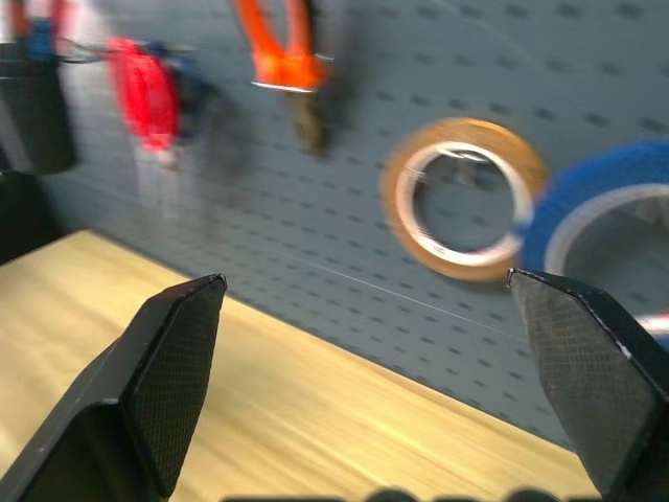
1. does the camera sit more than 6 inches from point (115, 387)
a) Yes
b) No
b)
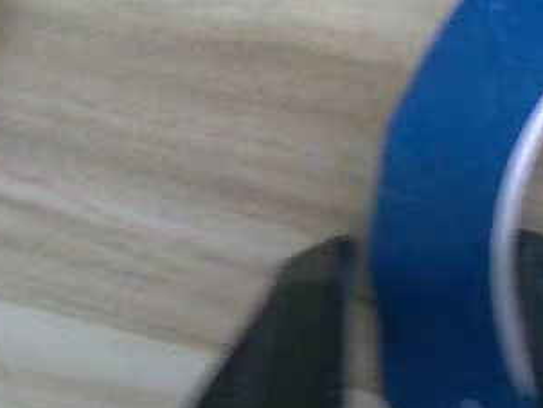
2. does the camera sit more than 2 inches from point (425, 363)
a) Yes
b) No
a)
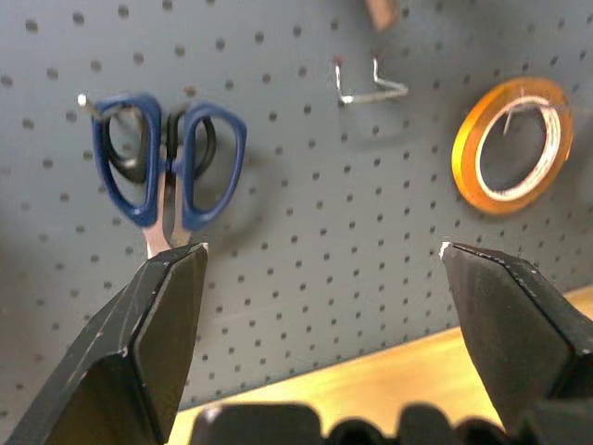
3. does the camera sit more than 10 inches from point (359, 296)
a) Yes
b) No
a)
